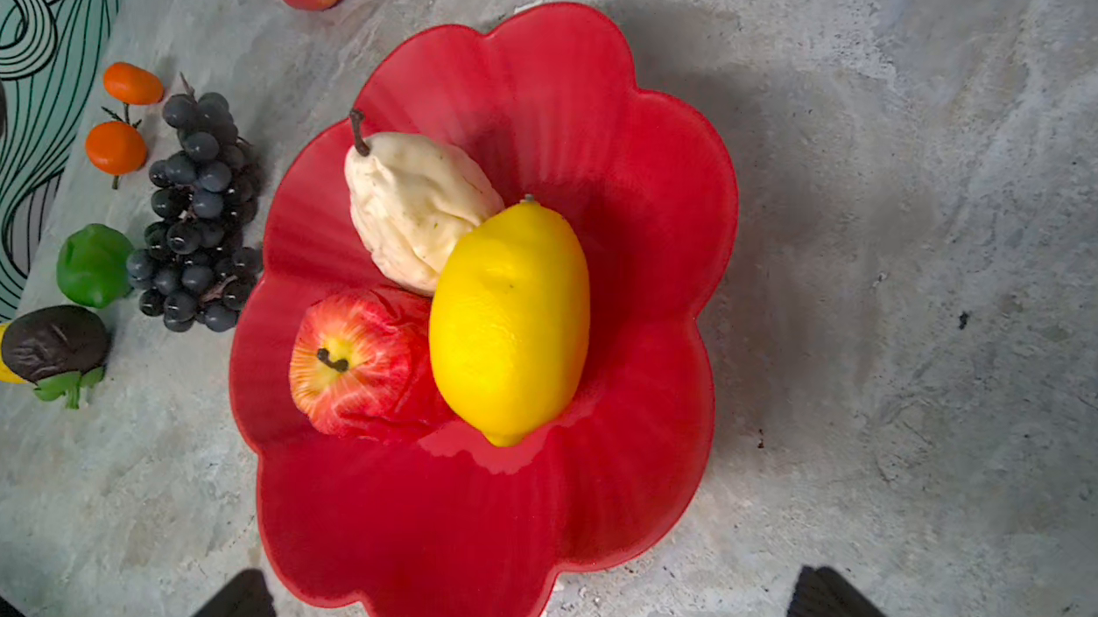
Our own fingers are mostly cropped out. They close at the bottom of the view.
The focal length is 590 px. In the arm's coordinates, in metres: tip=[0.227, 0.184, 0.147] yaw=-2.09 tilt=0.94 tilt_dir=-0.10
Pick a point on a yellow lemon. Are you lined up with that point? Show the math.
Yellow lemon: at (509, 310)
Going straight down, the gripper lands at: (721, 550)
Gap right in the picture ≈ -0.056 m
Gap up in the picture ≈ 0.078 m
Picture right, in the arm's axes = (cos(yaw), sin(yaw)) = (cos(-2.09), sin(-2.09)) = (-0.496, -0.868)
Picture up, in the arm's axes = (-sin(yaw), cos(yaw)) = (0.868, -0.496)
Move = gap right · picture right + gap up · picture up = -0.056 · (-0.496, -0.868) + 0.078 · (0.868, -0.496) = (0.095, 0.010) m
New position = tip + move = (0.227, 0.184) + (0.095, 0.010) = (0.322, 0.194) m
Length of the move = √(0.095² + 0.010²) = 0.096 m
Lined up (within 0.02 m)? 0.096 ≥ 0.02, so no
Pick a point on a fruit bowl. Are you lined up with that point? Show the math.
Fruit bowl: at (439, 529)
Going straight down, the gripper lands at: (721, 550)
Gap right in the picture ≈ -0.113 m
Gap up in the picture ≈ 0.004 m
Picture right, in the arm's axes = (cos(yaw), sin(yaw)) = (cos(-2.09), sin(-2.09)) = (-0.496, -0.868)
Picture up, in the arm's axes = (-sin(yaw), cos(yaw)) = (0.868, -0.496)
Move = gap right · picture right + gap up · picture up = -0.113 · (-0.496, -0.868) + 0.004 · (0.868, -0.496) = (0.060, 0.096) m
New position = tip + move = (0.227, 0.184) + (0.060, 0.096) = (0.287, 0.280) m
Length of the move = √(0.060² + 0.096²) = 0.113 m
Lined up (within 0.02 m)? 0.113 ≥ 0.02, so no
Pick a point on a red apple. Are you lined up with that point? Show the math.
Red apple: at (362, 383)
Going straight down, the gripper lands at: (721, 550)
Gap right in the picture ≈ -0.122 m
Gap up in the picture ≈ 0.057 m
Picture right, in the arm's axes = (cos(yaw), sin(yaw)) = (cos(-2.09), sin(-2.09)) = (-0.496, -0.868)
Picture up, in the arm's axes = (-sin(yaw), cos(yaw)) = (0.868, -0.496)
Move = gap right · picture right + gap up · picture up = -0.122 · (-0.496, -0.868) + 0.057 · (0.868, -0.496) = (0.110, 0.078) m
New position = tip + move = (0.227, 0.184) + (0.110, 0.078) = (0.337, 0.262) m
Length of the move = √(0.110² + 0.078²) = 0.135 m
Lined up (within 0.02 m)? 0.135 ≥ 0.02, so no
